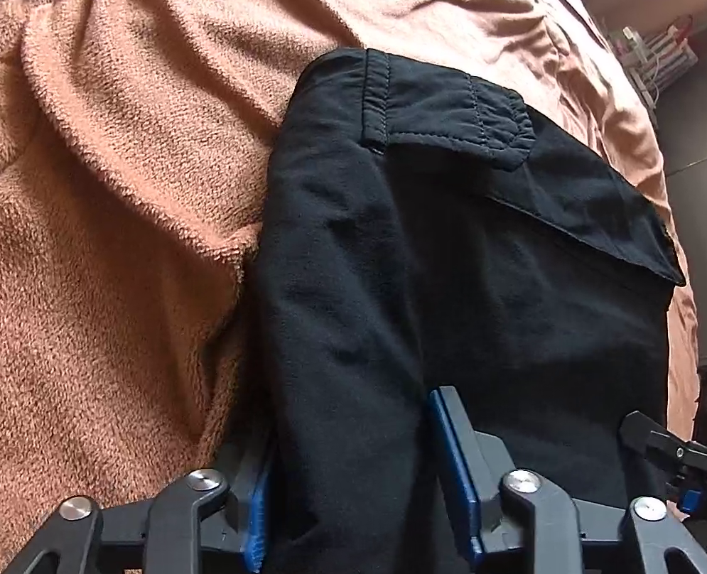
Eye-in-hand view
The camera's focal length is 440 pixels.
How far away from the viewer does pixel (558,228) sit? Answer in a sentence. Pixel (558,228) lies at roughly 15.5 centimeters from the camera.
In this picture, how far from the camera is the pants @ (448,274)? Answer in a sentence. From where the picture was taken, the pants @ (448,274) is about 13.4 centimeters away.
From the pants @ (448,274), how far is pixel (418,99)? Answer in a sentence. The 3D distance between the pants @ (448,274) and pixel (418,99) comes to 5.9 centimeters.
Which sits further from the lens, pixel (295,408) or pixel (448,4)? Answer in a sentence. Out of pixel (448,4) and pixel (295,408), the one further from the camera is pixel (448,4).
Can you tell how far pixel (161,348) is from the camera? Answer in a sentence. Looking through the camera, pixel (161,348) is about 9.8 centimeters away.
